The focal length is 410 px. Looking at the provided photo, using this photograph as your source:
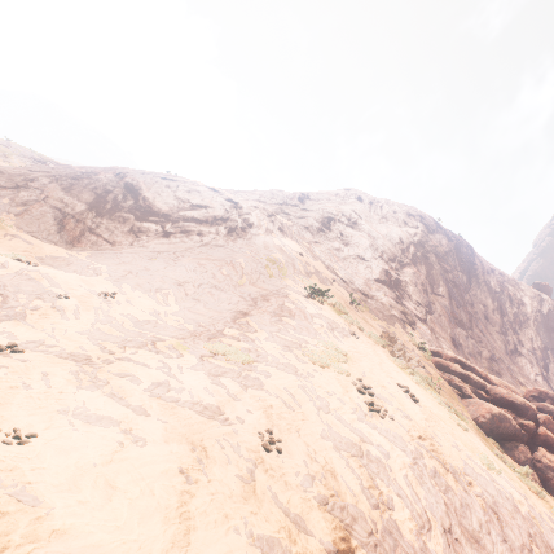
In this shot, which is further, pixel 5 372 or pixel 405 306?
pixel 405 306

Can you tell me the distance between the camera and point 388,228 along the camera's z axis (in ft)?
117

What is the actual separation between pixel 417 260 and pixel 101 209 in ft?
78.7

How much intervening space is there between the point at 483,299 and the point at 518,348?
621 cm

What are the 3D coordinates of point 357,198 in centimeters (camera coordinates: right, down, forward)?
(772, -728, 3862)

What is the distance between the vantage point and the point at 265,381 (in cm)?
909

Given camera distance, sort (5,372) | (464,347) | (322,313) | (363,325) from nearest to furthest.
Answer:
(5,372) → (322,313) → (363,325) → (464,347)

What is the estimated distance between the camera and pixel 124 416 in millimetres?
6402

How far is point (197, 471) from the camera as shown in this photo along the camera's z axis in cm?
565

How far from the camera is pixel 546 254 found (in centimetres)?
7090

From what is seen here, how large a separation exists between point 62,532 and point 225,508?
186cm

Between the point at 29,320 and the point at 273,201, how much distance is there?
2877cm

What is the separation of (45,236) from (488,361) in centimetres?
3255

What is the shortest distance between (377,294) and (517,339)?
87.8ft

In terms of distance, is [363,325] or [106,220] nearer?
[363,325]

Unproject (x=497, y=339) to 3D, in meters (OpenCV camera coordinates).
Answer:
(22.47, 6.41, 40.31)

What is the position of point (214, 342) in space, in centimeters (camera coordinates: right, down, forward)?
(-160, 173, 1095)

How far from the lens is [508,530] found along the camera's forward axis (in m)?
8.46

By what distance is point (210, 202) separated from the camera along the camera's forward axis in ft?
75.6

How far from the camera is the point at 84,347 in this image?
9.18 metres

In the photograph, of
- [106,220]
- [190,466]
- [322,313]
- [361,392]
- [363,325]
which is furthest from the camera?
[106,220]

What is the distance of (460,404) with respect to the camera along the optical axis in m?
17.5

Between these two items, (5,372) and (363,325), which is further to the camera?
(363,325)
